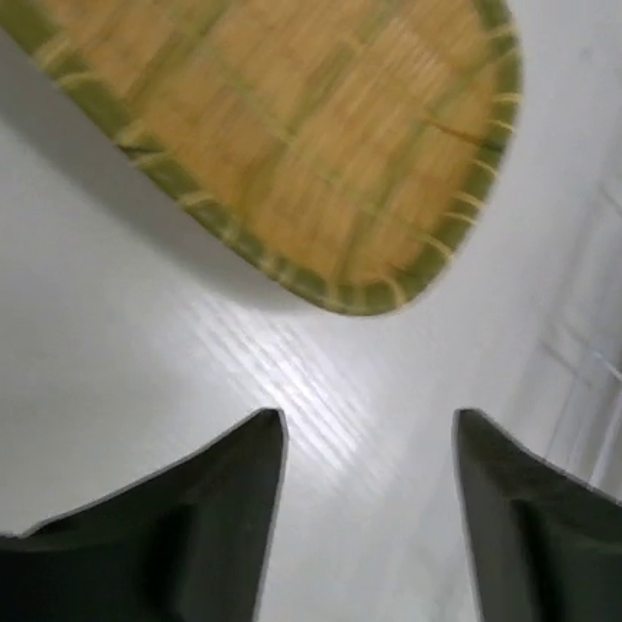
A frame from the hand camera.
(1) Along the approach direction, how far is the rack at (614, 419) past the fingertips? Give it in cm.
Solution: 11.9
(2) For this frame, decide whether the end effector is aligned with the woven plate at (331, 134) to within 4 centimetres.
Solution: Yes
(3) Forward gap along the approach axis between gripper tips and the woven plate at (331, 134)? Give it in cm.
Solution: 13.1
(4) If the gripper were to line up with the rack at (614, 419), would it shift left or right?
Solution: right
